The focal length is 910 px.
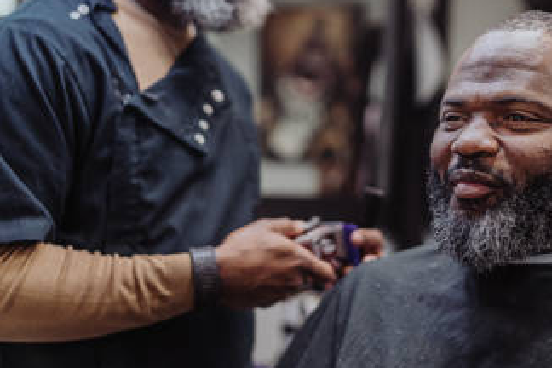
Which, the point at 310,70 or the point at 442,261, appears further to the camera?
the point at 310,70

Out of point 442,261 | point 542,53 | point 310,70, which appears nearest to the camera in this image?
point 542,53

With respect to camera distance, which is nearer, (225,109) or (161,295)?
(161,295)

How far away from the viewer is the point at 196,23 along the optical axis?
5.48 feet

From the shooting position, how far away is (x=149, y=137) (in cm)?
156

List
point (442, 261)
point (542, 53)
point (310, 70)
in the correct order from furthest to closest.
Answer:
point (310, 70) → point (442, 261) → point (542, 53)

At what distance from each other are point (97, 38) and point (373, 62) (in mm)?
1993

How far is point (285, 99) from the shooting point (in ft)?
10.5

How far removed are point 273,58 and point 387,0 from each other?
618 millimetres

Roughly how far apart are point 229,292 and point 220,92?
0.43 m

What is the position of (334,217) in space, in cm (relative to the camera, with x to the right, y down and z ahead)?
(21, 12, 324)

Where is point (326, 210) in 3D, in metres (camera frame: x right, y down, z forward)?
(0.18, 0.09, 3.20)

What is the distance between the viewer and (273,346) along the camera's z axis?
2746mm

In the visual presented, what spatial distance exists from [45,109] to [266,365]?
143 cm

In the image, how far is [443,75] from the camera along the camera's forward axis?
3623 millimetres

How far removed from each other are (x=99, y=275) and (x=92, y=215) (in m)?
0.14

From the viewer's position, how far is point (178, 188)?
62.5 inches

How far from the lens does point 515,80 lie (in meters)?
1.35

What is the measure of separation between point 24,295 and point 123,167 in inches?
10.5

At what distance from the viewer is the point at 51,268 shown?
1395 mm

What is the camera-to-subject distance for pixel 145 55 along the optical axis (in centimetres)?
164

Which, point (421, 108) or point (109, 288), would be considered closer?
point (109, 288)

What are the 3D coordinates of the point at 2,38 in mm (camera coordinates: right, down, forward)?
(-419, -225, 1441)
